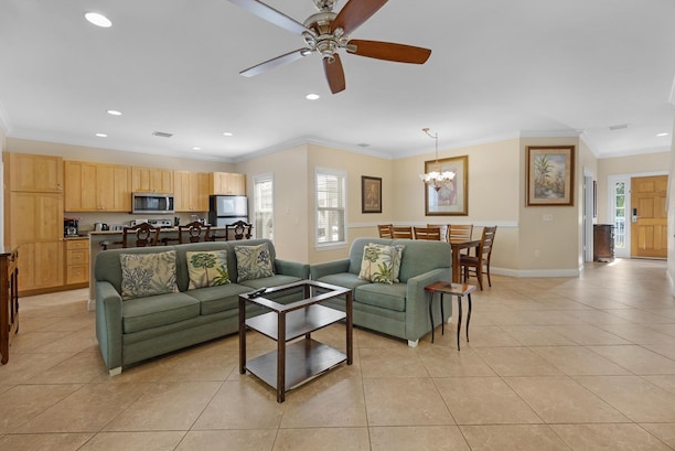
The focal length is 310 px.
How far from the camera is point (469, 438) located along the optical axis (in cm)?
169

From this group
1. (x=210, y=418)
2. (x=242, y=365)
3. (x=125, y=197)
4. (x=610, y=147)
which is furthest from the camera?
(x=610, y=147)

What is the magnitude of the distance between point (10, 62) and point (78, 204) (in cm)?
313

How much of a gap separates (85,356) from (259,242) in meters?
1.93

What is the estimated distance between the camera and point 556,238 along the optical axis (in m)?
5.62

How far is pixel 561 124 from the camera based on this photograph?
16.6 ft

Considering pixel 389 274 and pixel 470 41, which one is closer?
pixel 470 41

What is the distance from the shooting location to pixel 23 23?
231 centimetres

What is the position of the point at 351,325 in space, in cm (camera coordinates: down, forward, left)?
(79, 245, -11)

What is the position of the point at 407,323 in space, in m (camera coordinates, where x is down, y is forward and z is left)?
(0.87, 2.78, -0.62)

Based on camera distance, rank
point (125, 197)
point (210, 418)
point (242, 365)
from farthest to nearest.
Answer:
point (125, 197) → point (242, 365) → point (210, 418)

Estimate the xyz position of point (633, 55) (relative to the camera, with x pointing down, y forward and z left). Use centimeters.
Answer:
(-159, 291, -277)

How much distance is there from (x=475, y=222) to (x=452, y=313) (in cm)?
312

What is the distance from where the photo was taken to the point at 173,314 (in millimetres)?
2600

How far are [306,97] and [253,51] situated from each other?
3.68ft

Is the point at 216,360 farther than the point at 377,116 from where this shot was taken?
No

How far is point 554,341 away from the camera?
2902mm

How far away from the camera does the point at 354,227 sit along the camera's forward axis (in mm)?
6635

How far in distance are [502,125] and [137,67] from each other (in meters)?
5.16

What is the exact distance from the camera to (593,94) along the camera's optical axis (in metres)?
3.84

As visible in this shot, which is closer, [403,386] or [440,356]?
[403,386]

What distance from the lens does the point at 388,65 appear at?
3021mm

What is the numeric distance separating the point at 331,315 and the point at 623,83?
4.16 metres
